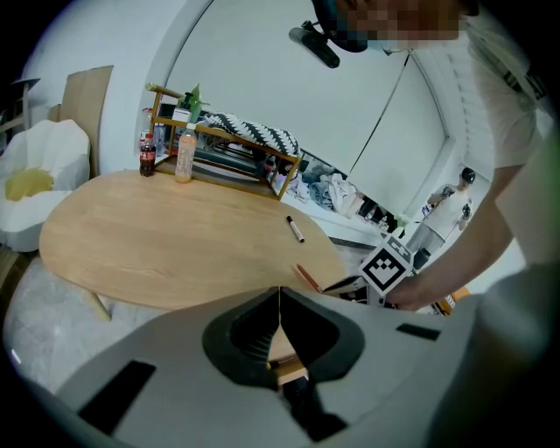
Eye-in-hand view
Give an estimate of the distance between the surface at <176, 138> and the surface at <266, 242>.
(A) 298.4 centimeters
(B) 149.5 centimeters
B
From the surface at <313, 282>, how far is the surface at <210, 240>?
(A) 12.1 centimeters
(B) 18.5 centimeters
(C) 28.3 centimeters
(D) 7.9 centimeters
C
the depth at the surface at <313, 282>?
(A) 32.3 centimeters
(B) 15.8 centimeters
A
distance camera the surface at <266, 242>
(A) 65.7 centimeters
(B) 38.7 centimeters
B
Tell me the distance from the viewpoint to the surface at <176, 138>.
(A) 46.8 centimeters
(B) 99.6 centimeters
(C) 10.3 centimeters
(D) 22.0 centimeters
B
How far off is the surface at <354, 237> from the surface at <331, 169>?
(A) 53.8 centimeters
(B) 164.7 centimeters
(C) 30.8 centimeters
(D) 94.2 centimeters
D
Quick one: the surface at <331, 169> nearer the lens than the surface at <214, 179>?
(A) Yes
(B) No
B
the depth at the surface at <354, 237>?
(A) 232.1 centimeters
(B) 111.8 centimeters
(C) 161.1 centimeters
(D) 77.6 centimeters
C
